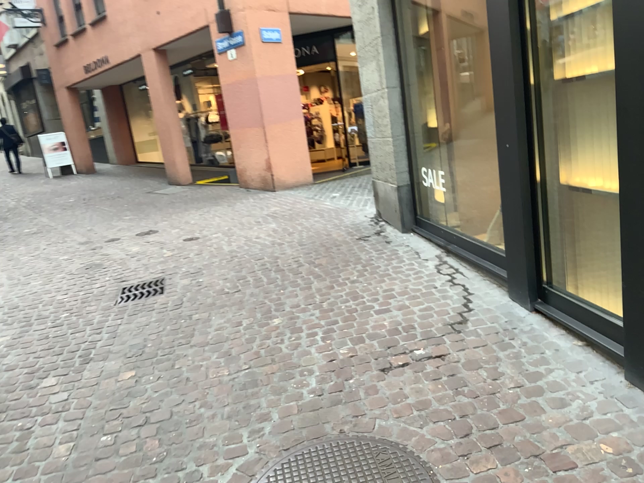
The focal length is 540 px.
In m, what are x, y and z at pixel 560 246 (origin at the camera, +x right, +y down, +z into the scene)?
(1.39, 0.03, 3.06)

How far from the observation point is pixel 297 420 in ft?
7.91

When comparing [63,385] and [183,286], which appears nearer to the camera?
[63,385]

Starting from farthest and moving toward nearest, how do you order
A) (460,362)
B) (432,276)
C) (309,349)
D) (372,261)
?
1. (372,261)
2. (432,276)
3. (309,349)
4. (460,362)

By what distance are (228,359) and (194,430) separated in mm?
634

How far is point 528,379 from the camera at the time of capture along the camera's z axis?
7.92ft

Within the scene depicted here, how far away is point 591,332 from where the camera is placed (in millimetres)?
2588

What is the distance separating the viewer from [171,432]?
248 cm

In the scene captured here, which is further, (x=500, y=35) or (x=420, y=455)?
(x=500, y=35)

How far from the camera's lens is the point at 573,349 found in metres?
2.58

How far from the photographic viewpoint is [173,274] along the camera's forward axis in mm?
4906

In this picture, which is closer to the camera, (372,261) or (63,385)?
(63,385)

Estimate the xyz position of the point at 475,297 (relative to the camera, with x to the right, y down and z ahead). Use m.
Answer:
(1.00, 0.35, 3.39)

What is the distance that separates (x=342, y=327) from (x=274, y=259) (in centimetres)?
175

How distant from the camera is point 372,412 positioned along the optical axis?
2381mm

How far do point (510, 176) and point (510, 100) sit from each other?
41cm

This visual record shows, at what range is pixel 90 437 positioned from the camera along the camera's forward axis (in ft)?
8.32

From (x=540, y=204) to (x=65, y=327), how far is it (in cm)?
335

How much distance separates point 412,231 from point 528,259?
1991 millimetres

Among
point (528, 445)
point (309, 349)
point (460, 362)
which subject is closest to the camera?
point (528, 445)

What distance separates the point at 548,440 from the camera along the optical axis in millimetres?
2021

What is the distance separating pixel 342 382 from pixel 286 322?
0.88m

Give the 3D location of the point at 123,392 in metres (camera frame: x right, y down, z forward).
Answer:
(-1.04, 0.81, 2.90)
